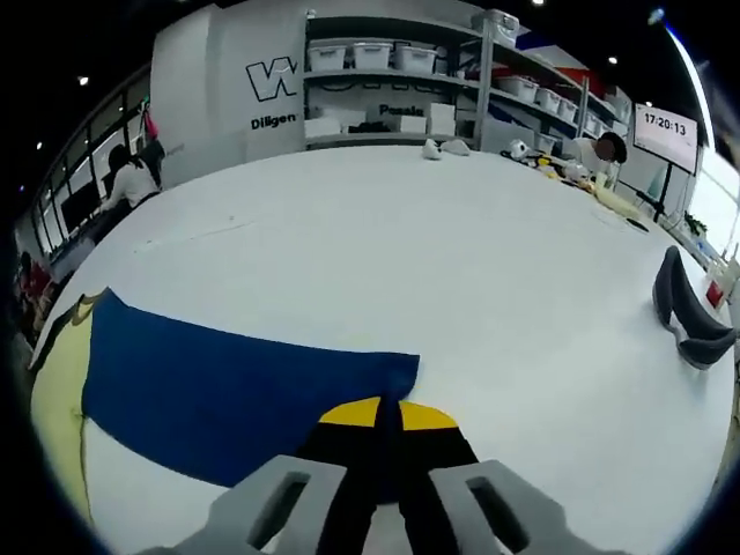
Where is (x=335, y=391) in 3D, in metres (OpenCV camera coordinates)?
(-0.026, 0.054, 0.120)

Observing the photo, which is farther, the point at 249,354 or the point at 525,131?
the point at 525,131

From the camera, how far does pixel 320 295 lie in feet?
0.622

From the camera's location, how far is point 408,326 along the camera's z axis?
16.6 centimetres

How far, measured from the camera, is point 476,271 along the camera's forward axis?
215mm

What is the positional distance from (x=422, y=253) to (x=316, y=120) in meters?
1.835

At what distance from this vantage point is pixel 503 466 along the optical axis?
2.06 inches

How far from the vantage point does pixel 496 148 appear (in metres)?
1.649

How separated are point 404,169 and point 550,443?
540 mm

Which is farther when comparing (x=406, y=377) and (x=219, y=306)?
(x=219, y=306)

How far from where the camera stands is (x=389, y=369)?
0.424ft

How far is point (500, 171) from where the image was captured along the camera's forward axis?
1.866ft

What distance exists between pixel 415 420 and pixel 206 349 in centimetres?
14.9

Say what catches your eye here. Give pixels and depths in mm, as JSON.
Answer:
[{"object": "table", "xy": [463, 253], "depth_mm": 236}, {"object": "blue sleeve", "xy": [231, 393], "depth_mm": 114}]

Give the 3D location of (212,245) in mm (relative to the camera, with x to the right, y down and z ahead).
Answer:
(-225, -57, 257)

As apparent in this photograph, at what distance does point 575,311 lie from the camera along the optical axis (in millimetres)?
173

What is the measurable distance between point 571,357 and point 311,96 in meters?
2.605

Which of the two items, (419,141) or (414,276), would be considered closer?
(414,276)
